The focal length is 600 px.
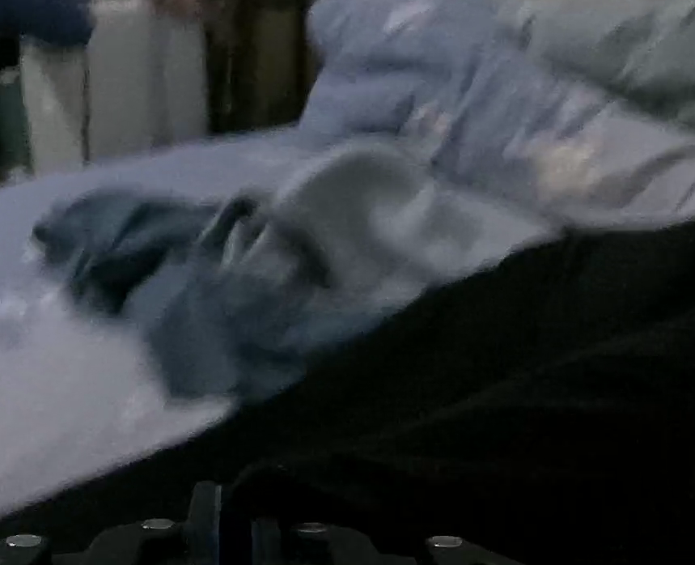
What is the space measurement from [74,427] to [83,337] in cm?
10.7

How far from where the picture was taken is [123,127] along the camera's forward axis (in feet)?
3.97

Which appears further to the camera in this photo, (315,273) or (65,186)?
(65,186)

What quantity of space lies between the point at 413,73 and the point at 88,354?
0.68 metres

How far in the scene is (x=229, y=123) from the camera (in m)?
1.48

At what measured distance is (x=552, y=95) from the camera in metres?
0.76

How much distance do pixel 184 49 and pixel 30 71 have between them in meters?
0.38

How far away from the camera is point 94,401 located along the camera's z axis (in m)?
0.34

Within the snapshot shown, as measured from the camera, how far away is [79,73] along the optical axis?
3.722ft

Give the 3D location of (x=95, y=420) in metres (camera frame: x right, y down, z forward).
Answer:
(-0.144, 0.079, 0.324)

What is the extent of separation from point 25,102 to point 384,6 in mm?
906

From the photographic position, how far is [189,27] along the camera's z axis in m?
1.25

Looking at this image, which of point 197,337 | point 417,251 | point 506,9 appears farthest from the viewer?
point 506,9

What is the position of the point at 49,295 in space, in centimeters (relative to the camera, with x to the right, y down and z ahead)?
(-24.7, 0.8, 46.8)

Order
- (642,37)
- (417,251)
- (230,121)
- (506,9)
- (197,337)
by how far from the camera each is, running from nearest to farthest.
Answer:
(197,337), (417,251), (642,37), (506,9), (230,121)

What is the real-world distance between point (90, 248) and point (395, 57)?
599 millimetres

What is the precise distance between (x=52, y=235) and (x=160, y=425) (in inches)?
11.71

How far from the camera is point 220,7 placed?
1.30m

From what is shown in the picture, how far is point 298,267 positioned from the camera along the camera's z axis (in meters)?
0.44

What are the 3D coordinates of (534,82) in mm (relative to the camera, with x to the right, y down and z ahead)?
(259, -270, 770)

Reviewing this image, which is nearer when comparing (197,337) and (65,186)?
(197,337)

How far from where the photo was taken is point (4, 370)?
0.36 m
